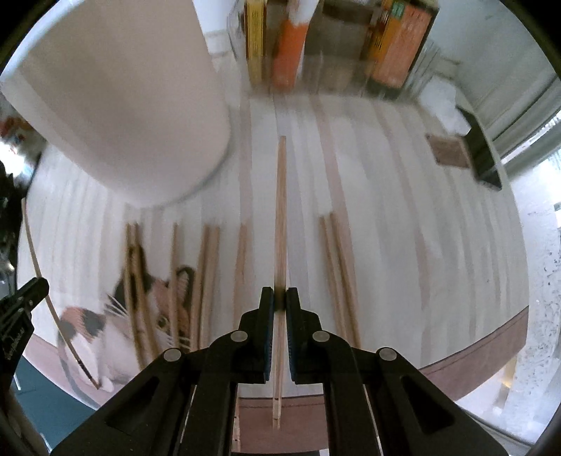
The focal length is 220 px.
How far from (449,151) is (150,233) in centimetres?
36.9

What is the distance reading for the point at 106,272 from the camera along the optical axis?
178 millimetres

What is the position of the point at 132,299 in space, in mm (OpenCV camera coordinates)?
(-146, 61, 172)

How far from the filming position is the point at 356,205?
0.615ft

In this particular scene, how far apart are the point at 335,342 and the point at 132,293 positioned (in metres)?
0.197

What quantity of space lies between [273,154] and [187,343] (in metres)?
0.194

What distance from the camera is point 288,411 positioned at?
5.73 inches

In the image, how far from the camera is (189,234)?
0.606 ft

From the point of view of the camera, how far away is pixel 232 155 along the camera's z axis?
0.203m

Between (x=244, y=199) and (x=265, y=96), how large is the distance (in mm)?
140

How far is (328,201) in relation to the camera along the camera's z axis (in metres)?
0.189

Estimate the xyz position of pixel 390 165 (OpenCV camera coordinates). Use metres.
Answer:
(0.117, -0.077, 0.197)

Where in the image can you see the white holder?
[119, 105]

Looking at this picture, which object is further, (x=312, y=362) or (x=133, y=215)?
(x=133, y=215)

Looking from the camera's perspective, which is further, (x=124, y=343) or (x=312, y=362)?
(x=124, y=343)

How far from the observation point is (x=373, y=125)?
209 mm

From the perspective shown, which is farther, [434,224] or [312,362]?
[434,224]

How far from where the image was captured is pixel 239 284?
174 millimetres
